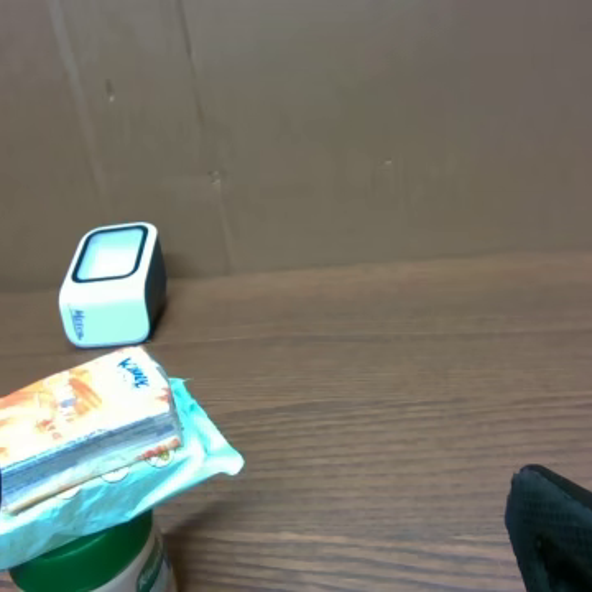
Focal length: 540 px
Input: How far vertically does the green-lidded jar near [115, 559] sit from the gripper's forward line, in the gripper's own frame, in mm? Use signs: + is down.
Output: 121
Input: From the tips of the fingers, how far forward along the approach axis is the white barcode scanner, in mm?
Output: 389
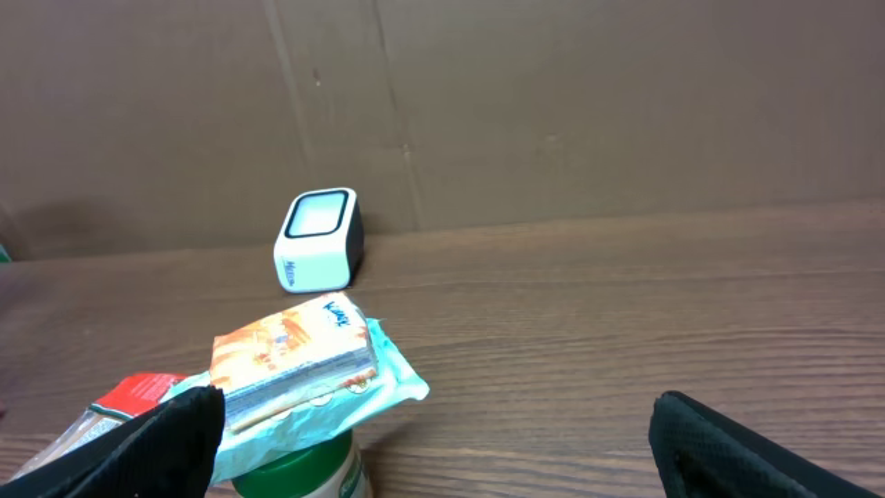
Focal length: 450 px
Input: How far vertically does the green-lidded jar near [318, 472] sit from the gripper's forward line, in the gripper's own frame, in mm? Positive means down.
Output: 121
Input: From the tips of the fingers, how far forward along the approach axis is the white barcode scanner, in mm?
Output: 389
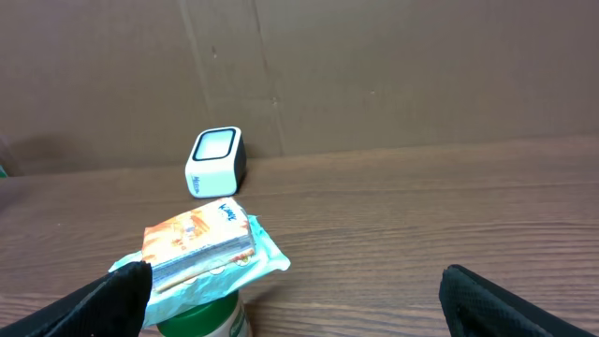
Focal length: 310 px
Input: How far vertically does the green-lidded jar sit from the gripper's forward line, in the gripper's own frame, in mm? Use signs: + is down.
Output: 121
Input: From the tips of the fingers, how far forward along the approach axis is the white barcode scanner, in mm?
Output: 389
